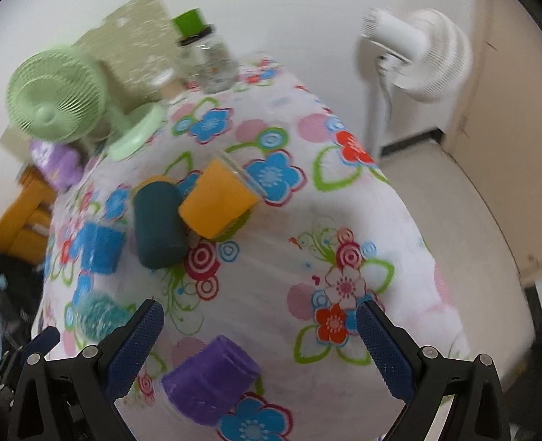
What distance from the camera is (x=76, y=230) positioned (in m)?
0.370

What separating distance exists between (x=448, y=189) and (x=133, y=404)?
139.8 centimetres

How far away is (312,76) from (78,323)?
767 mm

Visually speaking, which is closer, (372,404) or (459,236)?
(372,404)

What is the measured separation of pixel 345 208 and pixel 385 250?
63mm

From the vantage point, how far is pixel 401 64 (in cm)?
42.9

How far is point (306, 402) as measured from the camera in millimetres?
169

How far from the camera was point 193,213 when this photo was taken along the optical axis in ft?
0.756

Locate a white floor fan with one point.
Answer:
(420, 56)

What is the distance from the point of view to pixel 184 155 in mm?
352

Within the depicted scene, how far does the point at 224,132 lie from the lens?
350mm

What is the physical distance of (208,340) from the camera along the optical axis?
0.218 metres

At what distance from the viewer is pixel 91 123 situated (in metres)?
0.305

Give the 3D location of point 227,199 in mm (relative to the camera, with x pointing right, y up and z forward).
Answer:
(-43, 21, 228)

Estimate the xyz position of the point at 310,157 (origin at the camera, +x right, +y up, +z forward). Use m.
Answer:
(0.051, 0.080, 0.286)

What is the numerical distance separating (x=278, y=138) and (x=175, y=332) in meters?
0.285

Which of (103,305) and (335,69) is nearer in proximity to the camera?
(103,305)

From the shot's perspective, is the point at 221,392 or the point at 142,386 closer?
the point at 221,392
